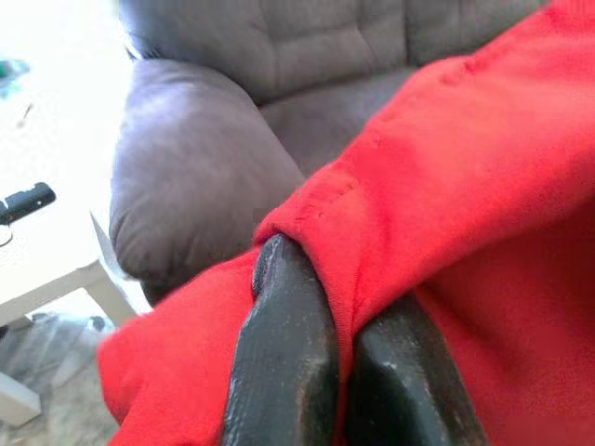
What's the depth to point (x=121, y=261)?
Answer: Approximately 41.9 centimetres.
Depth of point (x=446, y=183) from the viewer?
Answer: I'd estimate 6.6 centimetres.
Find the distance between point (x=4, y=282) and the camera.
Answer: 61.8 centimetres or so.
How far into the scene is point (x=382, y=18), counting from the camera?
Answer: I'd say 88.8 centimetres.
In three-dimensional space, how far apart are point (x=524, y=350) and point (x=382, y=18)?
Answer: ~96.0 centimetres
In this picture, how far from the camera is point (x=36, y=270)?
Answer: Point (x=36, y=270) sits about 63.2 centimetres away.
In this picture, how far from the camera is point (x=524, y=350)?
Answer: Close to 8.8 centimetres.
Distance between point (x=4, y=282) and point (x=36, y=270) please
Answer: Looks like 5.0 centimetres.
